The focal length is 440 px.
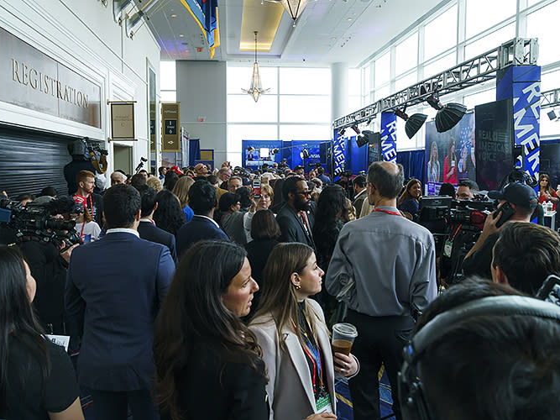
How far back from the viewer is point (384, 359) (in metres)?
2.49

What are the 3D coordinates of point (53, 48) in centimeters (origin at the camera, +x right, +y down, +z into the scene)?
(-277, -197, 523)

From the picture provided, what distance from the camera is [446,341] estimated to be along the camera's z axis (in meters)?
0.46

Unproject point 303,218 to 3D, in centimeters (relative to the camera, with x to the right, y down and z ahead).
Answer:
(21, 8, 403)

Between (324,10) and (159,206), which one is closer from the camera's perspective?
(159,206)

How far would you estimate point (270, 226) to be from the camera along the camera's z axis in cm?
305

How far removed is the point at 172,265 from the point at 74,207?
2.93ft

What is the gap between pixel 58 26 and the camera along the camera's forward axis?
5.29 meters

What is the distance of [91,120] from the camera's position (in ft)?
22.7

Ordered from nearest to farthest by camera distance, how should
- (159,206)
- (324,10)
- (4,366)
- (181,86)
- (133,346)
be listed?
(4,366), (133,346), (159,206), (324,10), (181,86)

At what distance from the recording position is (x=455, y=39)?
13820 millimetres

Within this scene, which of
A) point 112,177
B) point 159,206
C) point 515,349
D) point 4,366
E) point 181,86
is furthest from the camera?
point 181,86

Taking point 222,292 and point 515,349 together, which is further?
point 222,292

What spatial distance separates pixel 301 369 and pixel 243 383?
477 millimetres

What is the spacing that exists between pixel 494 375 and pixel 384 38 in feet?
61.2

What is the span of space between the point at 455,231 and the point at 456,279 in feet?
1.54

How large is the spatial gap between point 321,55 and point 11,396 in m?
20.0

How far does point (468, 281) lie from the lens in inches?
24.5

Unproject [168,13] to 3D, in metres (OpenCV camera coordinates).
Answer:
(-3.09, -5.42, 12.00)

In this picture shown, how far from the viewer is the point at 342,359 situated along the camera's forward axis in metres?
1.81

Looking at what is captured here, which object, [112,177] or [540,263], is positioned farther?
[112,177]

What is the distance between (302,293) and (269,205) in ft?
11.1

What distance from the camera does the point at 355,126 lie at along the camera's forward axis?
1498 cm
